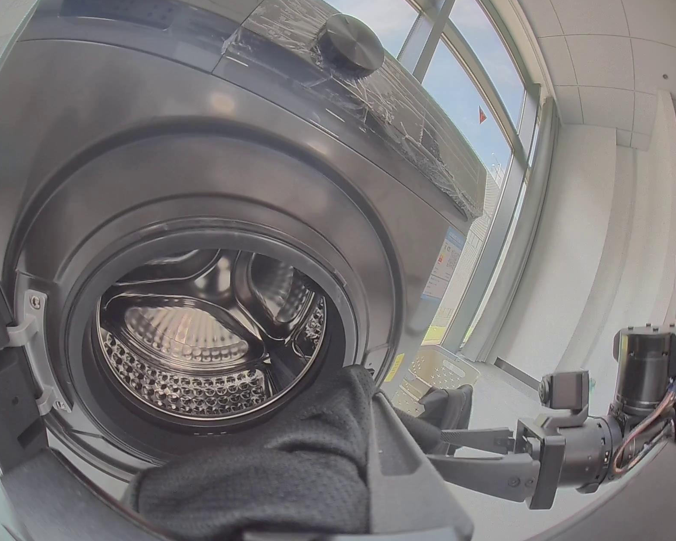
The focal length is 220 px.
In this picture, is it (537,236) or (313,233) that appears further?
(537,236)

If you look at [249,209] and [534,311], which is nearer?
[249,209]

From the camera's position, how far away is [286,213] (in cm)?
18.1

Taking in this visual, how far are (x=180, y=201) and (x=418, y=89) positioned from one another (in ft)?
0.835

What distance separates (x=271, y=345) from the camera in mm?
546

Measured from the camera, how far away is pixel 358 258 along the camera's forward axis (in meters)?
0.232

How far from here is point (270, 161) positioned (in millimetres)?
157

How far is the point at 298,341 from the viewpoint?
1.831 feet

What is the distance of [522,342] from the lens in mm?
1633

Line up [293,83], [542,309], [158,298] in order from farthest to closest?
[542,309] > [158,298] > [293,83]

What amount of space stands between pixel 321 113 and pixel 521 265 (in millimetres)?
2238

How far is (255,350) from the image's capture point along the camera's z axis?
0.527m

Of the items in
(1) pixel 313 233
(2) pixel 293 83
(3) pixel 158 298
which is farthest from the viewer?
(3) pixel 158 298

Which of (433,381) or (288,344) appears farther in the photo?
(433,381)

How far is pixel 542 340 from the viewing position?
149.3 cm

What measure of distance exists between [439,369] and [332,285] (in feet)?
2.864

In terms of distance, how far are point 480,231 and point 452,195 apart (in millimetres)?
1720

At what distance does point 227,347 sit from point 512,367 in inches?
93.21

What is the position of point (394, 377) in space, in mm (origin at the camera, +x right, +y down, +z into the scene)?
(92, 178, 340)

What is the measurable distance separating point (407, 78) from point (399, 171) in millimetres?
106

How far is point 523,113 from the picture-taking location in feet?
4.695

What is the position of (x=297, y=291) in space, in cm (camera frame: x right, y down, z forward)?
(-10.0, 5.1, 55.1)

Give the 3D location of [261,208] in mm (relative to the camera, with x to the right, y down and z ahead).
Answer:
(-61, -49, 169)
